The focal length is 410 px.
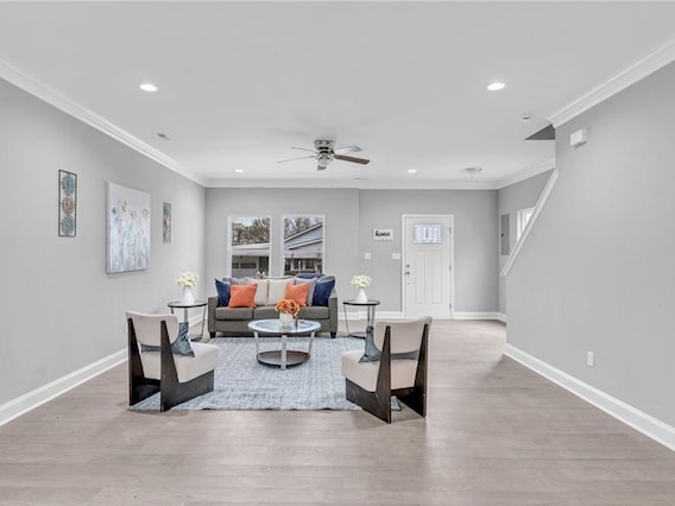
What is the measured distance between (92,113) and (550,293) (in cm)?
497

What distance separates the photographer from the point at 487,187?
815cm

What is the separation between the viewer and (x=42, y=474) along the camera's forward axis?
2.30m

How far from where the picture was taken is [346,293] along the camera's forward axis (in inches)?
312

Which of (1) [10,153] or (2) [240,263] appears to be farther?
(2) [240,263]

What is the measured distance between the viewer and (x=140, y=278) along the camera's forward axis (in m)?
5.13

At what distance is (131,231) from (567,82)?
4677mm

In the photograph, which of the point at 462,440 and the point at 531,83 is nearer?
the point at 462,440

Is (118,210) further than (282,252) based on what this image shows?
No

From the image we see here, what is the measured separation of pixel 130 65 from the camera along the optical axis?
298 centimetres

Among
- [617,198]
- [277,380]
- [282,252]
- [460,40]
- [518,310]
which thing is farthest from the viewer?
[282,252]

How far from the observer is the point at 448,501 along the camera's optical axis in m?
2.15

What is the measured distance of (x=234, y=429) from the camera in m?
2.94

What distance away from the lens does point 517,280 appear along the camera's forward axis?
16.6ft

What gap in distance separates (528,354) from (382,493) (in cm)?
321

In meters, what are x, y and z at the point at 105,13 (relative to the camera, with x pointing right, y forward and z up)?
(-1.34, 2.32, 1.38)

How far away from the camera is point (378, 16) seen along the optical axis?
2398 mm

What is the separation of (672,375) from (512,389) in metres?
1.35

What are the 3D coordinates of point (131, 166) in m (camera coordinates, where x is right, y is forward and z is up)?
(-2.53, 4.94, 1.06)

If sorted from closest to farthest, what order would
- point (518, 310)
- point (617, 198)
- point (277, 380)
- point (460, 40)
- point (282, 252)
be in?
point (460, 40) → point (617, 198) → point (277, 380) → point (518, 310) → point (282, 252)

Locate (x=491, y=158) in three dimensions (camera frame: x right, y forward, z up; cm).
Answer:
(226, 613, 139)

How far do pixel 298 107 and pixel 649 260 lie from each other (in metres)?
3.09

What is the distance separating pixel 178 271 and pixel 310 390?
3700mm
